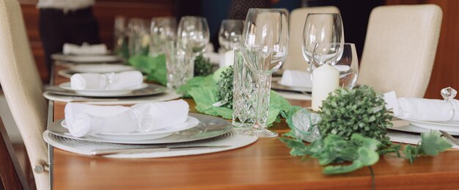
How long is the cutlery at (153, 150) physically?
0.22 m

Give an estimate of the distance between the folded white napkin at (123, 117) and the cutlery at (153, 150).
0.09 m

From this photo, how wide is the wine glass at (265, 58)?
0.08 m

